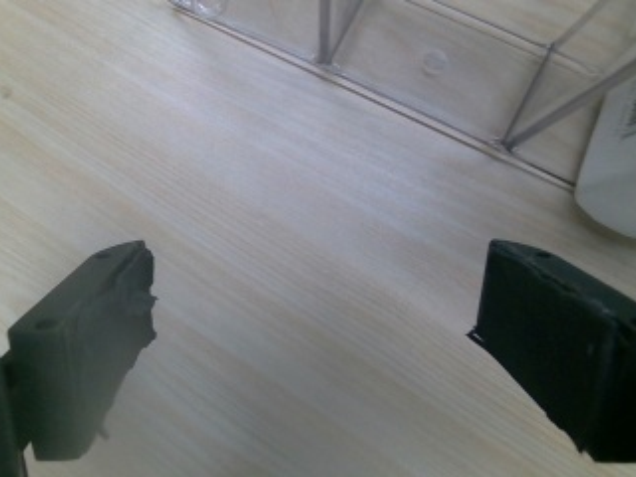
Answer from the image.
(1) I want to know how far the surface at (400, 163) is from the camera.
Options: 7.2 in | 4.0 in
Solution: 7.2 in
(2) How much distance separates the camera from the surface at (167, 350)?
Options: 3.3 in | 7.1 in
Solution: 7.1 in
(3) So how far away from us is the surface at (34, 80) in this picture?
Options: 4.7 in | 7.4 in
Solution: 7.4 in
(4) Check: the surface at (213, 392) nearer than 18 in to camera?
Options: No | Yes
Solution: Yes
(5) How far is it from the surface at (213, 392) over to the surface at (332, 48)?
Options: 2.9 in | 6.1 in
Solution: 6.1 in
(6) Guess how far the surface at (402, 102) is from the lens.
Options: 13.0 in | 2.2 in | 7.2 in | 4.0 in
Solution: 7.2 in
